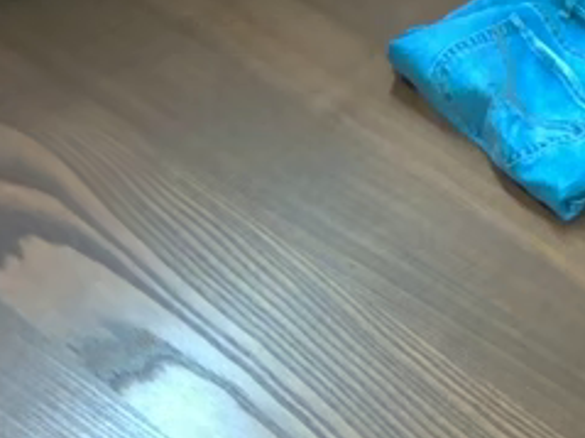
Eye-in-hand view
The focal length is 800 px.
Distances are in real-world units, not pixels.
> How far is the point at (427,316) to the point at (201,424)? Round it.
0.16 m.
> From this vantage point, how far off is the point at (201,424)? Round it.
0.47 m.
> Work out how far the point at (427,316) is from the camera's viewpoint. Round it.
0.52 m.
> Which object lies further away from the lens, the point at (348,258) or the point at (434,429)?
The point at (348,258).
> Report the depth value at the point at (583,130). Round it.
0.60 m.
